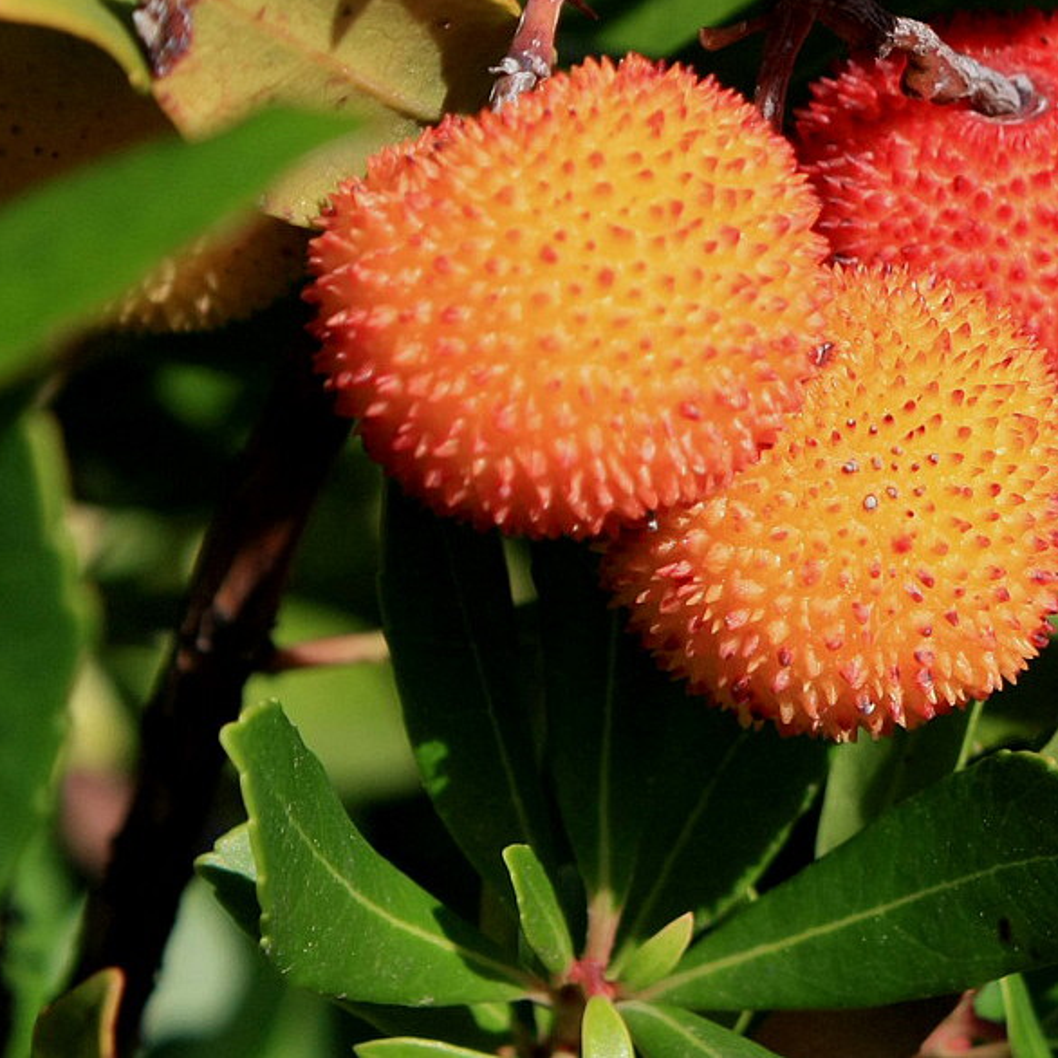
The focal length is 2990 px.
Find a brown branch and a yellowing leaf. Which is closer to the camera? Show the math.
Brown branch: at (210, 683), depth ≈ 15.4 cm
Yellowing leaf: at (315, 31), depth ≈ 13.4 cm
Compare the depths: 13.4 < 15.4
Closer to the camera: yellowing leaf
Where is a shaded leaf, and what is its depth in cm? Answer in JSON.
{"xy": [937, 910], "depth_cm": 14.3}
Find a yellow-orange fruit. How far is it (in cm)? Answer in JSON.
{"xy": [575, 300], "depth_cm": 12.9}
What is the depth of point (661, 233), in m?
0.131
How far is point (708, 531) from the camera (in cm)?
13.7
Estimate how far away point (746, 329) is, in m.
0.132
